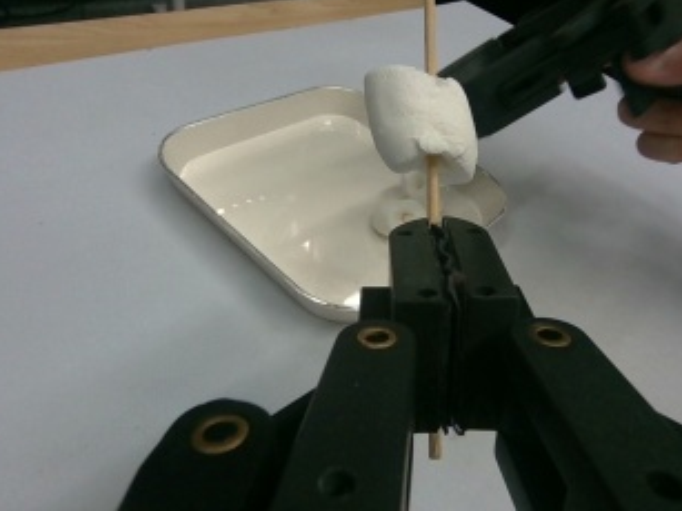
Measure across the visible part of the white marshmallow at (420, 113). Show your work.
Actual size ≈ 2.7 cm
Edge pixels: (420, 72), (420, 167)
Apparent size = 167 - 72 = 95 px
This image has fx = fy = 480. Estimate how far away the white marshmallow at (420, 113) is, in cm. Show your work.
Depth = focal length * actual size / apparent size = 480 * 2.7 / 95 = 13.6 cm
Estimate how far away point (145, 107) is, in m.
0.295
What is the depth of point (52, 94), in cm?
28.3
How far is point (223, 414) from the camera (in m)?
0.061
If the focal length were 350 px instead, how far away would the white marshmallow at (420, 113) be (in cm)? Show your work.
Depth = focal length * actual size / apparent size = 350 * 2.7 / 95 = 9.9 cm
